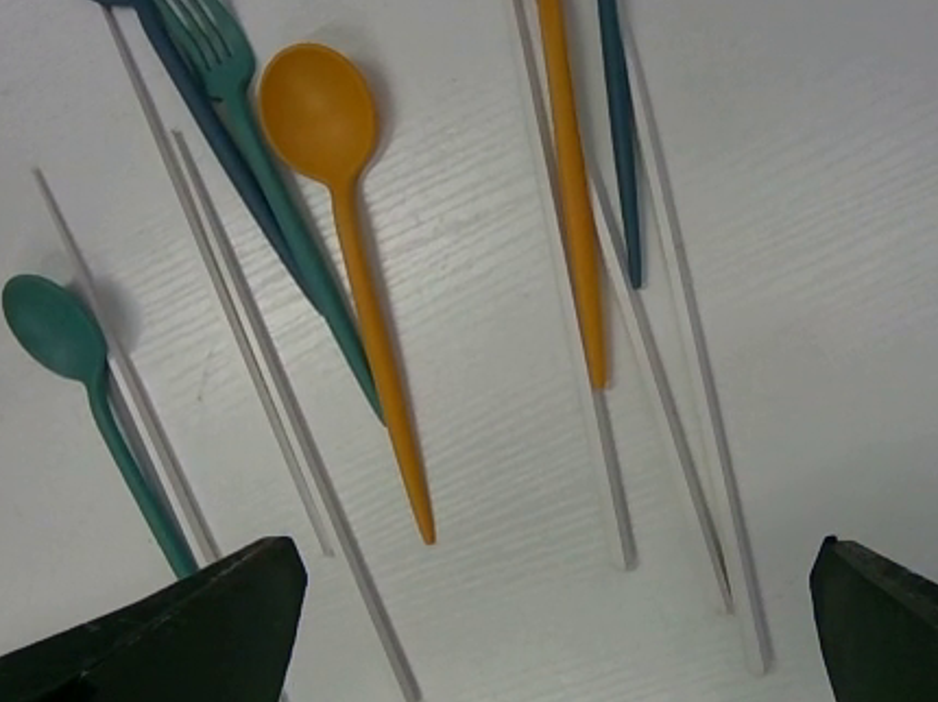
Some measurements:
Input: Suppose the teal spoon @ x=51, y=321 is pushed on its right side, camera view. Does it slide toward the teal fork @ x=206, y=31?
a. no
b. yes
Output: a
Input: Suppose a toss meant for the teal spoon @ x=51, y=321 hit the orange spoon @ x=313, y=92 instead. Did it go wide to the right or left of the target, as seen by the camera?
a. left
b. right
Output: b
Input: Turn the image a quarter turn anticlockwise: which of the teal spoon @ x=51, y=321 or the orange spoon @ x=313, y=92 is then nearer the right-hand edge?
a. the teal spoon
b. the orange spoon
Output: a
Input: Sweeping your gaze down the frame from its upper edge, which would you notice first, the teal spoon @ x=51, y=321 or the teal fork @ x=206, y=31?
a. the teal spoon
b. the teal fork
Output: b
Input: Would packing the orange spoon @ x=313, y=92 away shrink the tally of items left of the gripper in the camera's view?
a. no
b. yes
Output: b
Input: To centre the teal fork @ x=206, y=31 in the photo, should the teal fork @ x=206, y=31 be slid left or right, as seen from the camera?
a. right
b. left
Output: a
